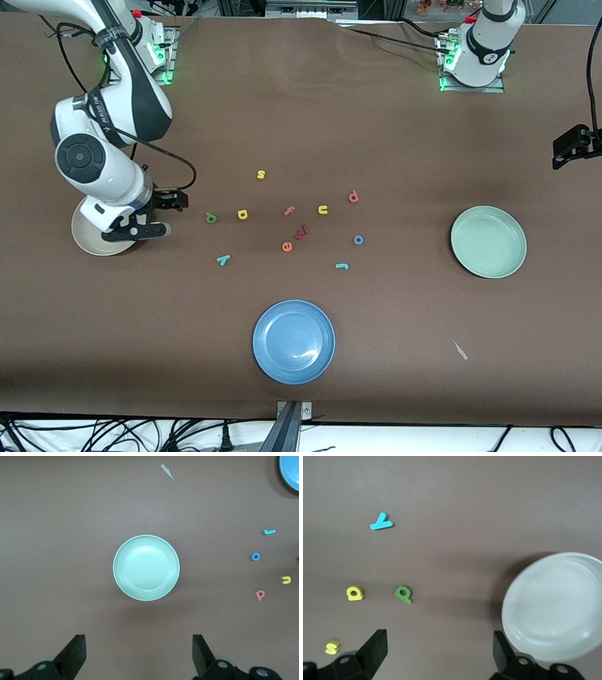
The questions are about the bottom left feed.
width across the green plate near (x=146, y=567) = 0.197m
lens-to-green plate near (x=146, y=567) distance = 0.553m
